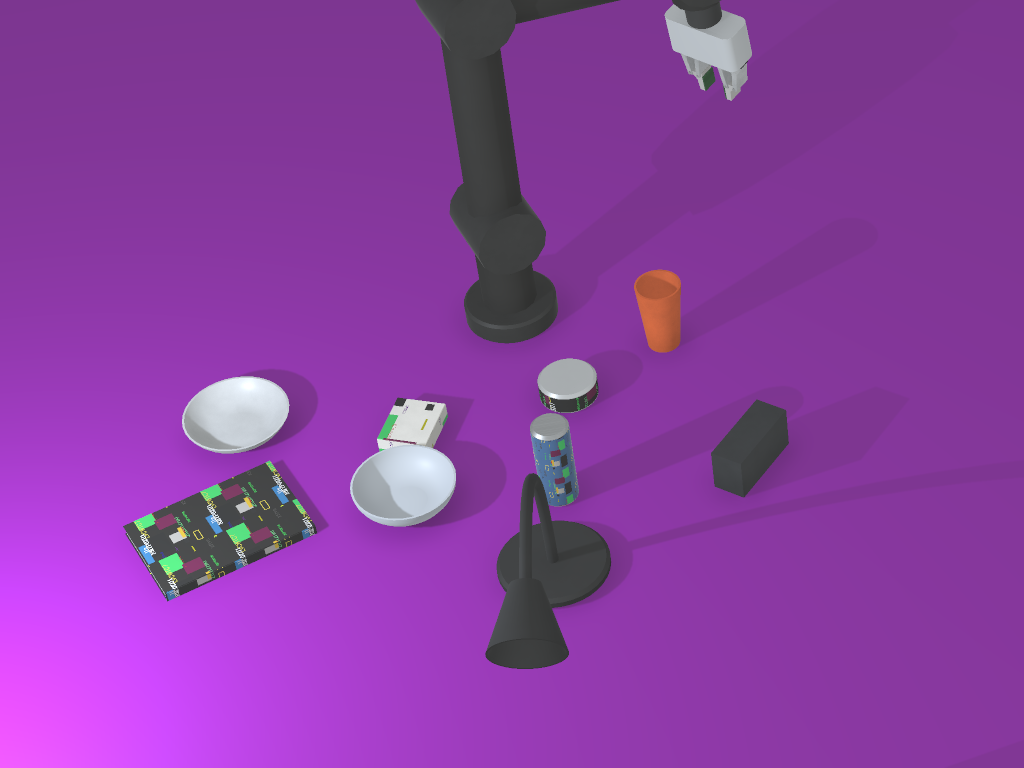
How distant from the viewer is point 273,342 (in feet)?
13.938

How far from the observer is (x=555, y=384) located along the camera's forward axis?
4050mm

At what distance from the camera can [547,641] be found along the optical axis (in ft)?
11.311

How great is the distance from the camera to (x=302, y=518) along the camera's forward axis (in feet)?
12.927

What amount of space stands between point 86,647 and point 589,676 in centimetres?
68.9

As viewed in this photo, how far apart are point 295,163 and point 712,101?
67.4 cm

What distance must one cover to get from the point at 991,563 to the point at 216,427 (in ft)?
3.724

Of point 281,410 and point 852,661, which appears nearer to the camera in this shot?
point 852,661

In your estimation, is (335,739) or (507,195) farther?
(507,195)

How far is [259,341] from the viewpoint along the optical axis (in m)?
4.254

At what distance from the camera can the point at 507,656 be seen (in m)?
3.448

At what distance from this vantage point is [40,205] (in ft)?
14.989

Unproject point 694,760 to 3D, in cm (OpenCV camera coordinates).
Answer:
(22.8, 47.0, 355.7)

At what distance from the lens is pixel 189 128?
15.329 ft

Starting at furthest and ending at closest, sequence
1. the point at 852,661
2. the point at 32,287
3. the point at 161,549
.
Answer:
the point at 32,287
the point at 161,549
the point at 852,661

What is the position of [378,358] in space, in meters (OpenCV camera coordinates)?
(-0.196, -0.038, 4.192)

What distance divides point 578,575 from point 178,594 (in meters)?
0.550
